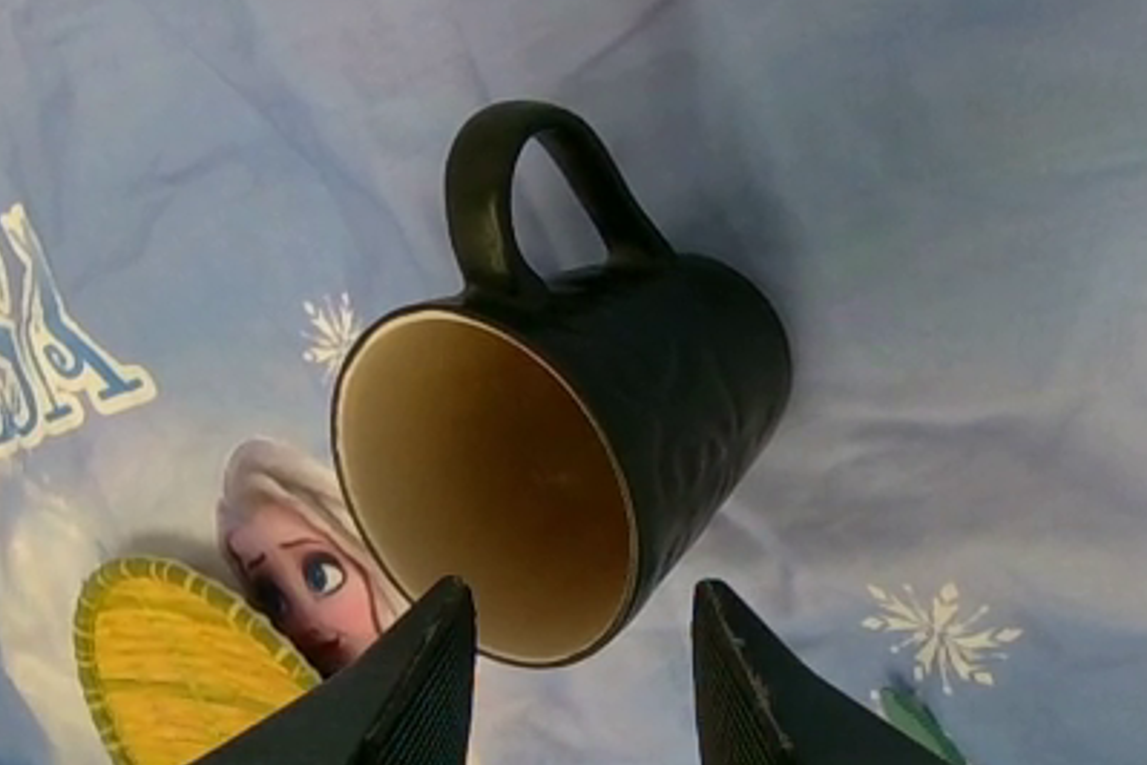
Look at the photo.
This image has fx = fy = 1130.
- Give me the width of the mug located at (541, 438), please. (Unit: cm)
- It's about 6 cm across.
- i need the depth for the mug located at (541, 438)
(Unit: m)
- About 0.24 m.
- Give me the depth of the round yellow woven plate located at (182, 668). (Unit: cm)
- Roughly 43 cm from the viewpoint.
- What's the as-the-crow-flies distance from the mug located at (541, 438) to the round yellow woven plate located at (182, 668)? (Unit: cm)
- Close to 26 cm.
